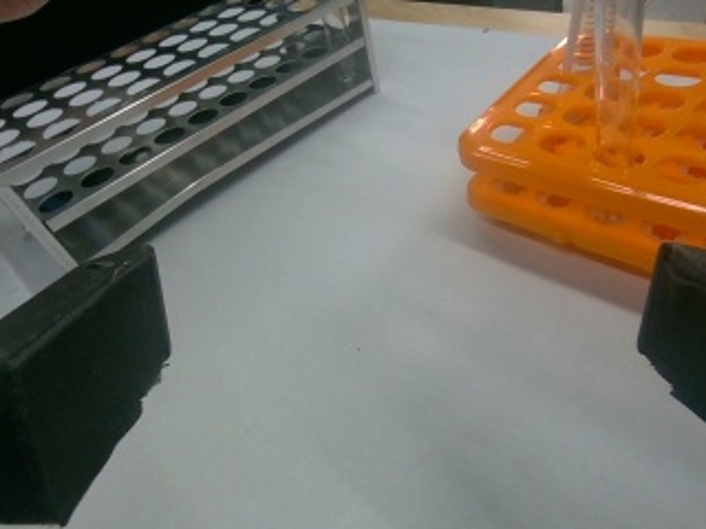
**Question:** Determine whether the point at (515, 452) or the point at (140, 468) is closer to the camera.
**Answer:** The point at (515, 452)

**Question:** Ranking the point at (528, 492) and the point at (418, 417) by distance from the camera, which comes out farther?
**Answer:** The point at (418, 417)

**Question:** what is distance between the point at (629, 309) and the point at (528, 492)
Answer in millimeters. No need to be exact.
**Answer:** Around 85 millimeters

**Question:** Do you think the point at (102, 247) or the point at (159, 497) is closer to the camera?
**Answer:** The point at (159, 497)

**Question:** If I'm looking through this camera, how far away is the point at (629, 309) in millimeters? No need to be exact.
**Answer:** Around 185 millimeters

